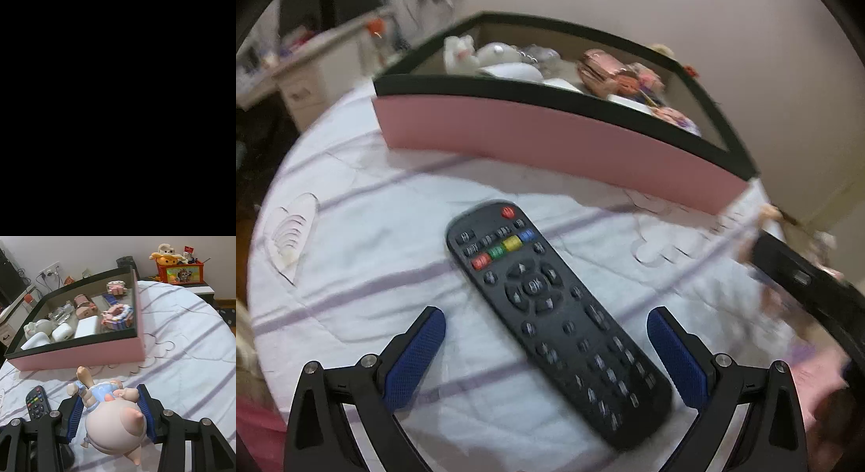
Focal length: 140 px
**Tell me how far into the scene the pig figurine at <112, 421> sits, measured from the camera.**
3.0in

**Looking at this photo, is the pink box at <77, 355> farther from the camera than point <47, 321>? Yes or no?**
No

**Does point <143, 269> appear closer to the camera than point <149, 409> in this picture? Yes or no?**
No

